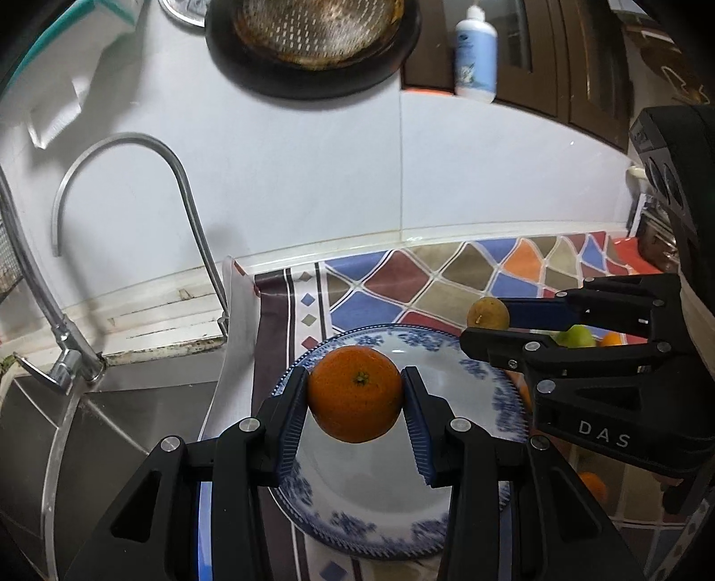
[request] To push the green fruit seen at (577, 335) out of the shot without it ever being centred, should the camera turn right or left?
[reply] left
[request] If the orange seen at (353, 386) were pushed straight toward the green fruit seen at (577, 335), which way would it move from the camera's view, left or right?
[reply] right
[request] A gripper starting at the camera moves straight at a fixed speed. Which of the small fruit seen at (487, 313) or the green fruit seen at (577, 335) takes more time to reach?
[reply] the green fruit
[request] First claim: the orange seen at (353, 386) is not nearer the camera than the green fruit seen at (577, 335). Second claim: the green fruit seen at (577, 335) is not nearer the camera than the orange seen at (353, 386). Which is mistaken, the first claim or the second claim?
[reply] the first claim
